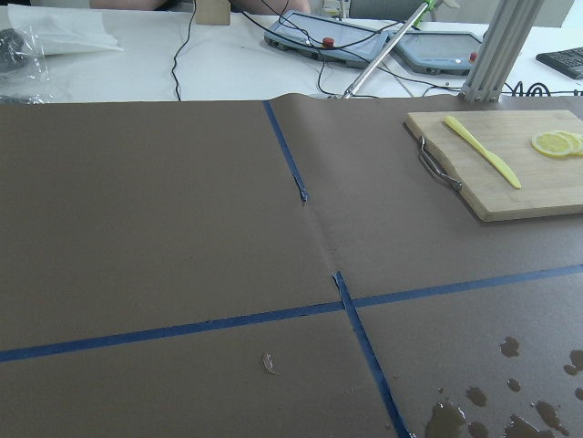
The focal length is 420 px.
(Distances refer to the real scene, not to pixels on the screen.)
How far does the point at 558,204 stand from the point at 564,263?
3.61 inches

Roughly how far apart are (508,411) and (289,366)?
0.188m

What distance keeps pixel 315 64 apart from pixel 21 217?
31.30 inches

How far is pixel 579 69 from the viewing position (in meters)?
1.196

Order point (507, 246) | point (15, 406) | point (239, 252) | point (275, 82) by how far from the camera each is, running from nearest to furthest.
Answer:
point (15, 406)
point (239, 252)
point (507, 246)
point (275, 82)

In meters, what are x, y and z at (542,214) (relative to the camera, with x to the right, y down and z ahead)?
(0.322, -0.008, 0.544)

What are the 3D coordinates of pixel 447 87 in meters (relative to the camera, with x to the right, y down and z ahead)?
(0.380, -0.327, 1.033)

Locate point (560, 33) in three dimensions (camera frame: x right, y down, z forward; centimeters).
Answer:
(95.3, -66.7, 149.3)

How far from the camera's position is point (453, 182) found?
1.853ft

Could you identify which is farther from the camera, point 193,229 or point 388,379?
point 193,229

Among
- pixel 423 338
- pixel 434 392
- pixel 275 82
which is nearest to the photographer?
pixel 434 392

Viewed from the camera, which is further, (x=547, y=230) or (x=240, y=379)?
(x=547, y=230)

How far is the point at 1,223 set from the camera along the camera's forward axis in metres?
0.436

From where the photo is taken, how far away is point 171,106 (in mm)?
636

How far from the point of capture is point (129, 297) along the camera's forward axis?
39.0 cm

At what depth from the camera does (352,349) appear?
37.9 cm

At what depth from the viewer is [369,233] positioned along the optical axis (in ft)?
1.605

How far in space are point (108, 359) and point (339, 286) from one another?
22.0 cm

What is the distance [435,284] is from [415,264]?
30 millimetres

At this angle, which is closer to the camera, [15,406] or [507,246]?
[15,406]

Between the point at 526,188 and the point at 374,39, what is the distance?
28.33 inches

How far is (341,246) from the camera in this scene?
46.8 centimetres

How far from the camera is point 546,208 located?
0.539 metres
